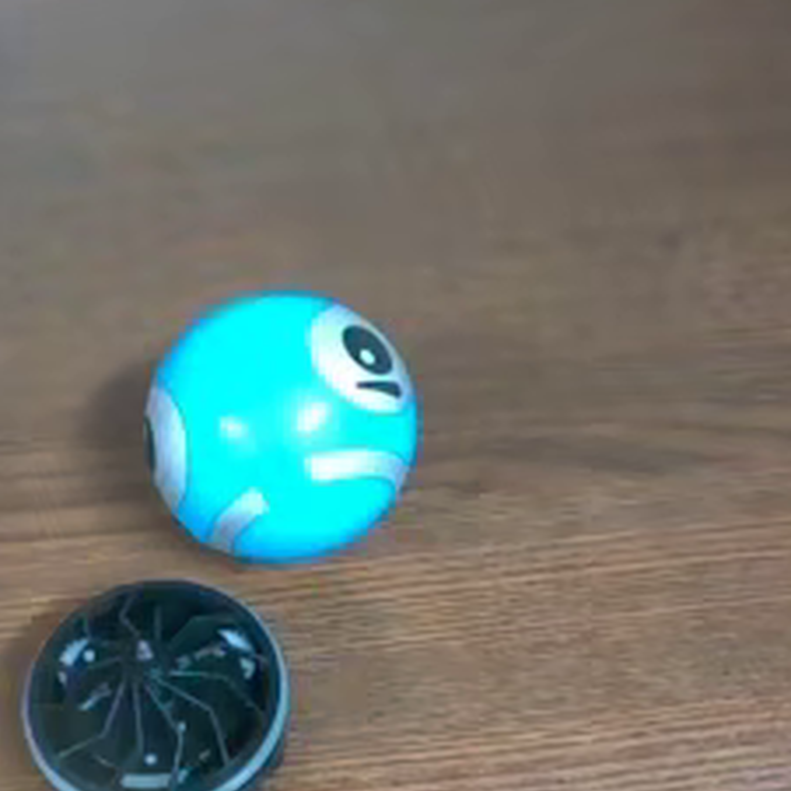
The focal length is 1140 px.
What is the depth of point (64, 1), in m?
0.45
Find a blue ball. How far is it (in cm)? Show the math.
Pixel: (281, 400)
Endpoints: (148, 425), (414, 425)
Size in the image = 414 - 148 = 266 px
Physical size ≈ 5.7 cm
Distance from the camera = focal length · physical size / size in the image = 1140 · 5.7 / 266 = 24.4 cm
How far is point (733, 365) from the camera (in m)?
0.31
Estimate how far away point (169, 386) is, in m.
0.24
